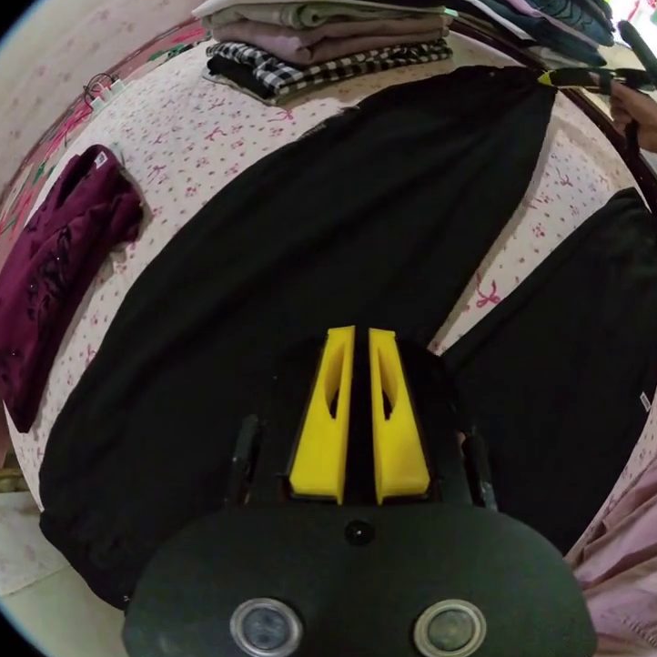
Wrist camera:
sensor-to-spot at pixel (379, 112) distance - 26.6 centimetres
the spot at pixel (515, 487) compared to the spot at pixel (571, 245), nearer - the spot at pixel (515, 487)
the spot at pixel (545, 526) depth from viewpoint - 15.7 centimetres
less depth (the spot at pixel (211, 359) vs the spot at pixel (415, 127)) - the spot at pixel (211, 359)
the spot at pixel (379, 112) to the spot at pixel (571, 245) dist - 30.2 centimetres
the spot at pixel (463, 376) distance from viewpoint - 20.1 centimetres
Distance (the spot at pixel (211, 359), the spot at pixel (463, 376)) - 22.6 centimetres
